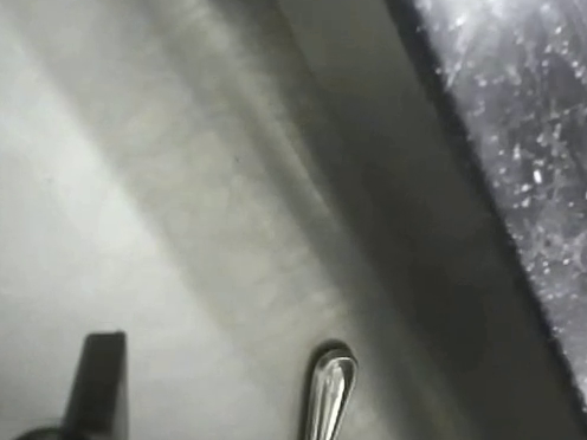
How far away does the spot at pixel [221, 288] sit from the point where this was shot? Estimated at 14.2 inches.
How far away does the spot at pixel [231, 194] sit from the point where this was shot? Estimated at 13.6 inches.
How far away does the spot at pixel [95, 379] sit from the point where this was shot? Estimated at 5.3 inches.
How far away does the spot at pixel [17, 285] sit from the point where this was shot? Estimated at 12.8 inches.
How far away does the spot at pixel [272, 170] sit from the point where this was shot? Estimated at 13.7 inches.
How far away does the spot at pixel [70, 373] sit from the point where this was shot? Estimated at 13.7 inches.
